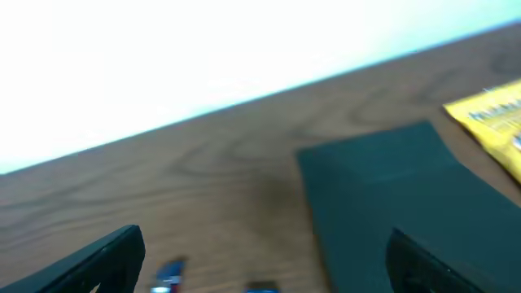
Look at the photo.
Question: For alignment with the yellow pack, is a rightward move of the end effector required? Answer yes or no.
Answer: yes

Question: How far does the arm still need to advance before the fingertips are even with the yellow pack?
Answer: roughly 10.4 inches

